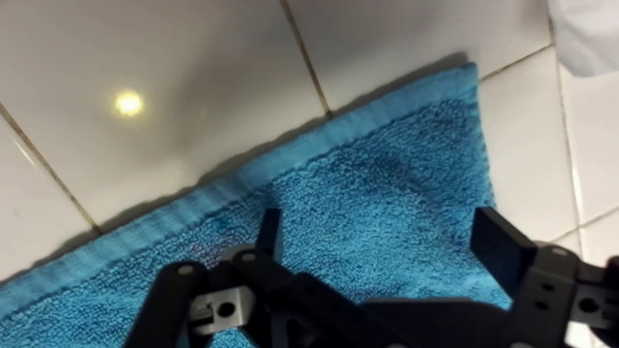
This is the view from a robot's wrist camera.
**Question:** What's the z-distance of the cloth near column 387, row 159 from the camera?
(a) 6.4 inches
(b) 12.7 inches
(c) 25.2 inches
(d) 50.1 inches
**Answer:** (a)

**Question:** what is distance of point column 308, row 22 to the camera
(a) 1.2 inches
(b) 5.6 inches
(c) 2.6 inches
(d) 12.1 inches
**Answer:** (b)

**Question:** Depth ordering question: point column 495, row 321 in front of point column 151, row 98 relative to the camera?
(a) No
(b) Yes
**Answer:** (b)

**Question:** What's the distance from my viewpoint to point column 157, row 169?
(a) 1.5 inches
(b) 11.6 inches
(c) 5.9 inches
(d) 3.0 inches
**Answer:** (c)

**Question:** Point column 467, row 25 to the cloth near column 387, row 159, how far?
(a) 1.3 inches
(b) 0.7 inches
(c) 0.3 inches
(d) 2.7 inches
**Answer:** (d)

**Question:** For this image, determine the depth of point column 451, row 45.
(a) 6.1 inches
(b) 12.9 inches
(c) 2.9 inches
(d) 26.9 inches
**Answer:** (a)

